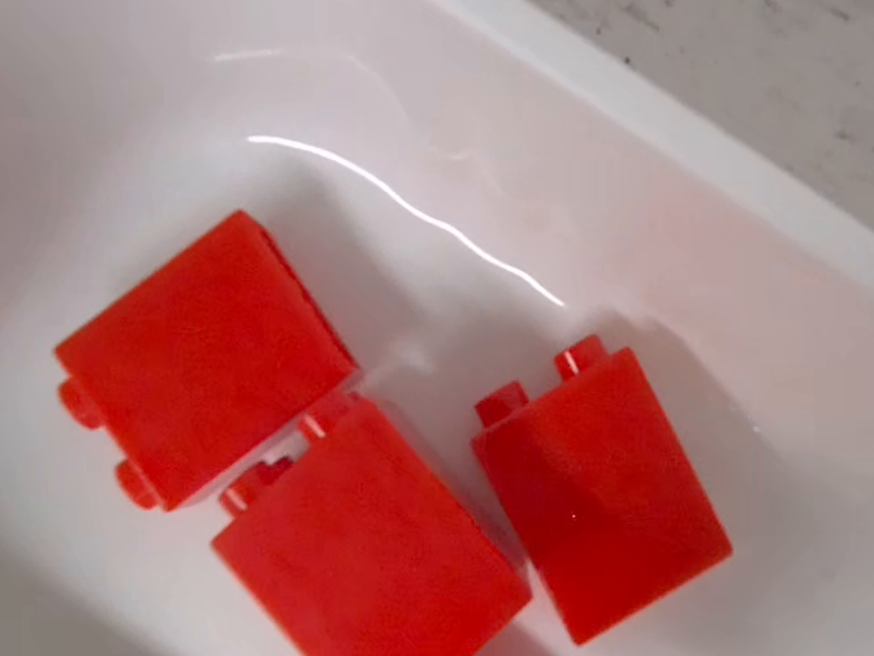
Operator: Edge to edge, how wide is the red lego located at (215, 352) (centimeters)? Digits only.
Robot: 3.9
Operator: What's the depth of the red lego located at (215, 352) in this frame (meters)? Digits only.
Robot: 0.145
